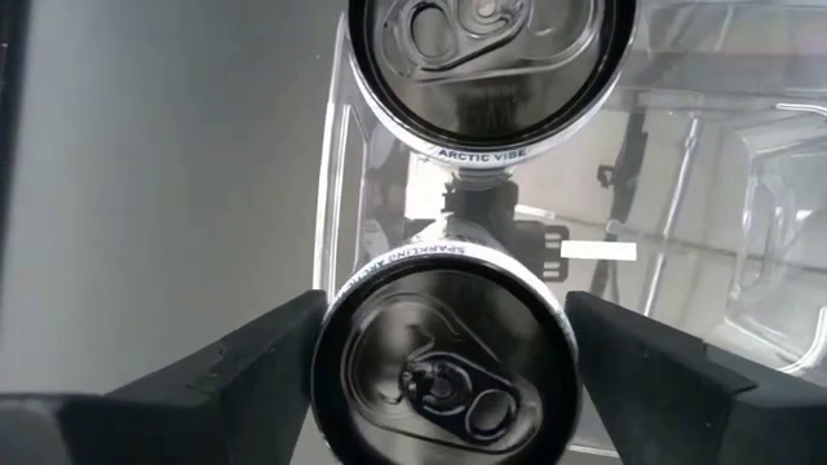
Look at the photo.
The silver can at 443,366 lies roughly 2.6 cm from the fingertips.
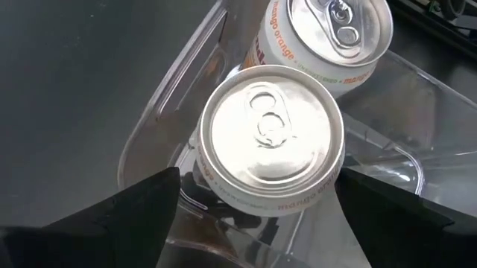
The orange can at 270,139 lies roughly 2.2 cm from the fingertips.
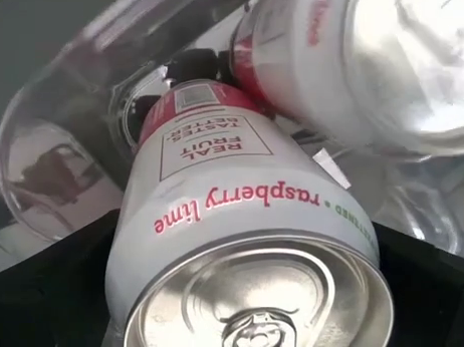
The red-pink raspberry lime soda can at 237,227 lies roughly 4.9 cm from the fingertips.
